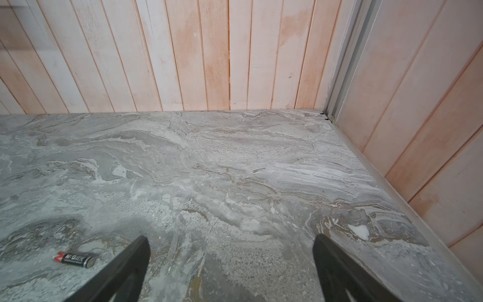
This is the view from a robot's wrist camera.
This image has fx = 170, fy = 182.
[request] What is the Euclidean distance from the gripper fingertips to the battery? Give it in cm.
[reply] 19.3
